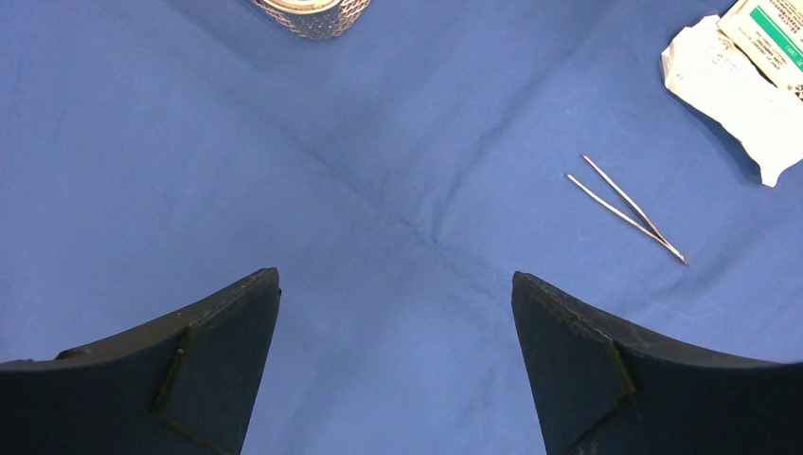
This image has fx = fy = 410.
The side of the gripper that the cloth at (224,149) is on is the left.
